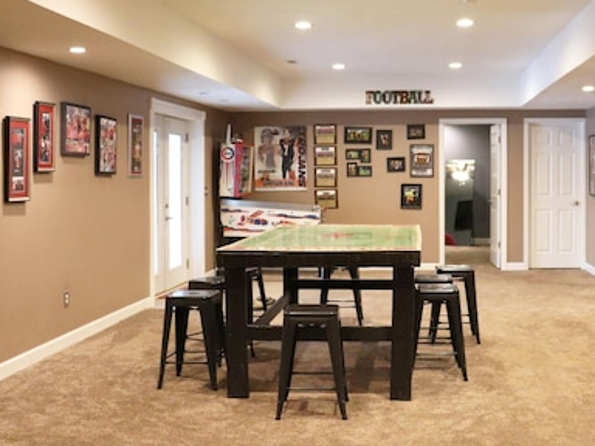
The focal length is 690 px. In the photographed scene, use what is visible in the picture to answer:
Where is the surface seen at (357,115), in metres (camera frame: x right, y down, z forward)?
(0.80, -1.44, 9.08)

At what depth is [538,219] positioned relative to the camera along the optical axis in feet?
29.2

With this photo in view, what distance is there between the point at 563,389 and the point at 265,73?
521 centimetres

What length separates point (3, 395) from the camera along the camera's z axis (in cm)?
417

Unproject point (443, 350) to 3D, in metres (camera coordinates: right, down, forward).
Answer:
(1.04, 0.90, 4.82)

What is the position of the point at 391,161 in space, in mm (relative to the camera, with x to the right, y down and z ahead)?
(1256, -819, 9095)

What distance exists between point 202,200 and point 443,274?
159 inches

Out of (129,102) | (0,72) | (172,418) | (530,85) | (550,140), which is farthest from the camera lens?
(550,140)

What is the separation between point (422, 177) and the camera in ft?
29.7

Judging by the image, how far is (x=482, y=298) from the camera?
22.7 ft

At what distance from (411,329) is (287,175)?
5.69m

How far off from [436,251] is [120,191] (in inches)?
179

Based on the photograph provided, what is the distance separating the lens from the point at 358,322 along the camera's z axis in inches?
224

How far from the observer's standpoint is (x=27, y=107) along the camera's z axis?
15.6ft

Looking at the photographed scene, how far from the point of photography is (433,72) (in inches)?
320

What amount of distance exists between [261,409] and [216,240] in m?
5.15

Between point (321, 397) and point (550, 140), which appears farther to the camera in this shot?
point (550, 140)

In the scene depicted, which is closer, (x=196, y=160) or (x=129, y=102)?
(x=129, y=102)

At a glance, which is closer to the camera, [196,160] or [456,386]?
[456,386]

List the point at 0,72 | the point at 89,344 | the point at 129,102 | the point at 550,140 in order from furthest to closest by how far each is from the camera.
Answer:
the point at 550,140 > the point at 129,102 > the point at 89,344 > the point at 0,72

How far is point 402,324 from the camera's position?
12.5ft

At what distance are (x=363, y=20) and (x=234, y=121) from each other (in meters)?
4.16

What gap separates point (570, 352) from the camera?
4.76 meters
